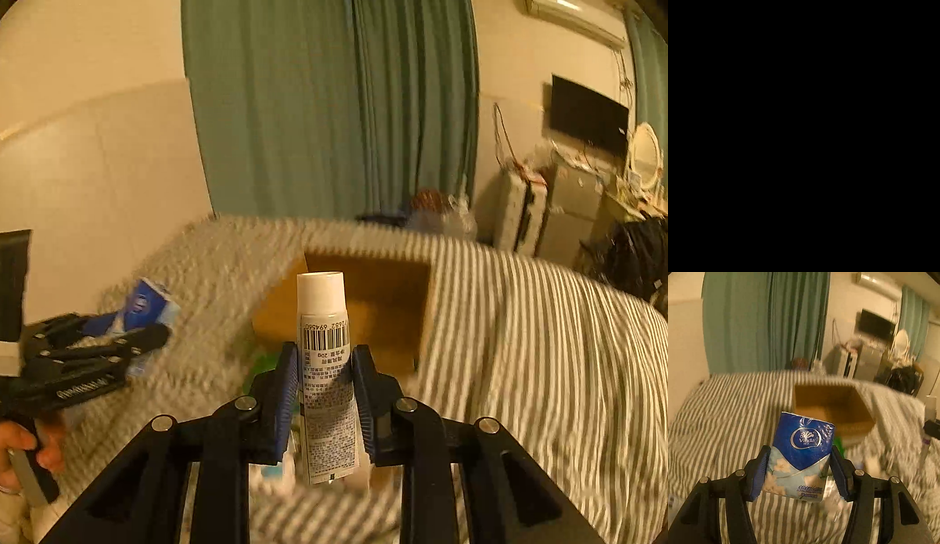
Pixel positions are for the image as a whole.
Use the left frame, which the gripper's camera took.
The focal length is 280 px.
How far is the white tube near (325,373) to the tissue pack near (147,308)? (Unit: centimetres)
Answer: 16.7 cm.
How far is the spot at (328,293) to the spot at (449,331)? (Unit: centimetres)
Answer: 38.1 cm.
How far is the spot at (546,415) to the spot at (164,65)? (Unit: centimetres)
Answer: 116.2 cm.
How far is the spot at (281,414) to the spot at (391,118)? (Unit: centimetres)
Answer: 229.6 cm.
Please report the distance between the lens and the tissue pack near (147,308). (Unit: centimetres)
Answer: 18.6 cm.
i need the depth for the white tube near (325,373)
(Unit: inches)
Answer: 4.3 in.
